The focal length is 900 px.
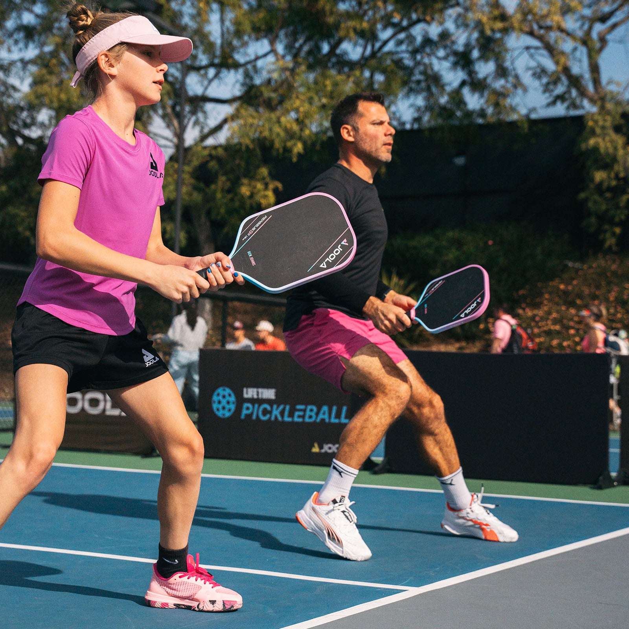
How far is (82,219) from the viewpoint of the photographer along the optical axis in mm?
3156

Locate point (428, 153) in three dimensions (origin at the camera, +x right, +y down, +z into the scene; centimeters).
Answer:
(308, -434, 2442)

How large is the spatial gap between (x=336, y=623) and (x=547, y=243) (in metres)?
19.4

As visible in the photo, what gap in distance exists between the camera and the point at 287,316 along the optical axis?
4.96m

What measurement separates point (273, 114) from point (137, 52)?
55.9 ft

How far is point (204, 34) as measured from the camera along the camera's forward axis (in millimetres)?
20672

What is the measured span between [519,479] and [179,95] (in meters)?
16.1

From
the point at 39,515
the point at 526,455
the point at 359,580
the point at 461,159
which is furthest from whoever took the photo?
the point at 461,159

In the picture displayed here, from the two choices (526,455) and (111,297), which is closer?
(111,297)

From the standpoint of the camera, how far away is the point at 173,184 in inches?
825

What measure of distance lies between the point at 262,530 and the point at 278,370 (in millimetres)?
3614

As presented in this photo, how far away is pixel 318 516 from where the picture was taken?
452 cm

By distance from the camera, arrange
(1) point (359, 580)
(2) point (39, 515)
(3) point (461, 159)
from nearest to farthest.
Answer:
(1) point (359, 580)
(2) point (39, 515)
(3) point (461, 159)

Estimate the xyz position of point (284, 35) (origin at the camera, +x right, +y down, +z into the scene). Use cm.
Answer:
(-72, -670, 2173)

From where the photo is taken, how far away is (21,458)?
2949 mm

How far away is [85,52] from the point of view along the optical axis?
3250 millimetres

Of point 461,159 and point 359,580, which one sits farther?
point 461,159

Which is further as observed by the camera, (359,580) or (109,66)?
(359,580)

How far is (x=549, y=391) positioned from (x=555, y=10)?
44.7 ft

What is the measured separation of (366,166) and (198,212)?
17864 mm

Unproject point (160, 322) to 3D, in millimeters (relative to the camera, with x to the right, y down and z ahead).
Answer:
(-2553, 134, 15023)

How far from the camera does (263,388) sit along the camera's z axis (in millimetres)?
8875

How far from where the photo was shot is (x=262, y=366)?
8852 millimetres
